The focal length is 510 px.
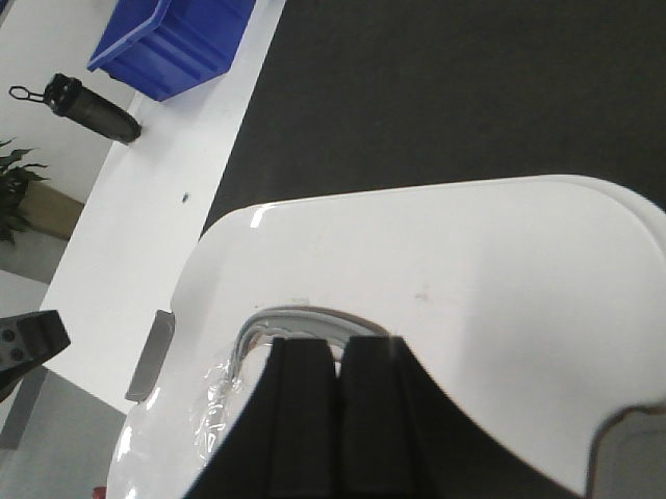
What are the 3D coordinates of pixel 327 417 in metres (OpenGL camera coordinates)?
(-0.001, -0.032, -0.088)

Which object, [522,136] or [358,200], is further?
[522,136]

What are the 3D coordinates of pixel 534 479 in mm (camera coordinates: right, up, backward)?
(27, -33, -69)

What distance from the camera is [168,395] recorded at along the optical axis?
0.332 m

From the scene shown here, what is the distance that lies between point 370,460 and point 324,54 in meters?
0.679

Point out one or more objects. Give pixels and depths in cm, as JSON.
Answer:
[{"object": "blue bin", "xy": [172, 35], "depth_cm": 93.9}, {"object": "black bottle", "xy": [88, 107], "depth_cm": 119.9}, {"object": "white strip", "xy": [136, 230], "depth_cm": 103.9}]

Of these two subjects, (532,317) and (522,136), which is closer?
(532,317)

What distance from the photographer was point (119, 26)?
47.34 inches

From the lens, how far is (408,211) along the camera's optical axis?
24.6cm

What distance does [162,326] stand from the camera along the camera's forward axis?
36.7 cm

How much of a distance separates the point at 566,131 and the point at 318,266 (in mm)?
222

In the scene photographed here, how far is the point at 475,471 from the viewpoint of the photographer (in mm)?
72

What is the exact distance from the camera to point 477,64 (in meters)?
0.473

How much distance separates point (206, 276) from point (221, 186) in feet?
1.393

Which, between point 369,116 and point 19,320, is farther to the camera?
point 369,116

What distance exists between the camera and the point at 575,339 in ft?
0.560

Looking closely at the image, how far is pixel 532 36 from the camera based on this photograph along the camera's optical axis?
43.8 cm

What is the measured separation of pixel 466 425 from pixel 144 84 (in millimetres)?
1227
